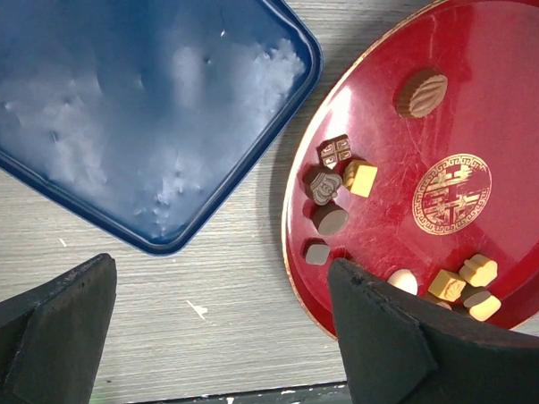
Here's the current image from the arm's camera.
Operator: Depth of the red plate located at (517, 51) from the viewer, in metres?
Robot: ~0.276 metres
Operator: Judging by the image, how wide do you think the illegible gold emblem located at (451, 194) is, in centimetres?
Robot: ~7.1 centimetres
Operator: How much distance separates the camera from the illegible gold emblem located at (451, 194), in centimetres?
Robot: ~31.6 centimetres
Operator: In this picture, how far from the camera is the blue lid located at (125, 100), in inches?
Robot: ~9.9 inches
